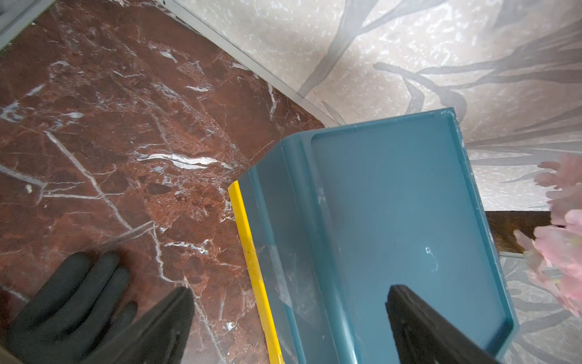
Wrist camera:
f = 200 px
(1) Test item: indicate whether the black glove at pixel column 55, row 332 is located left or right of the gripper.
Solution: left
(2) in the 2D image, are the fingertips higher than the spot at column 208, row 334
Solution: yes
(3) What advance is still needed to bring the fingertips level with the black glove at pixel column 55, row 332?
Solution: 0.053 meters
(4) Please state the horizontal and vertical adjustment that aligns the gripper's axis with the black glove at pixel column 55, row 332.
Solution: 0.230 meters left, 0.127 meters down
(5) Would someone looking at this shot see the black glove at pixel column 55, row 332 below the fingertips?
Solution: yes
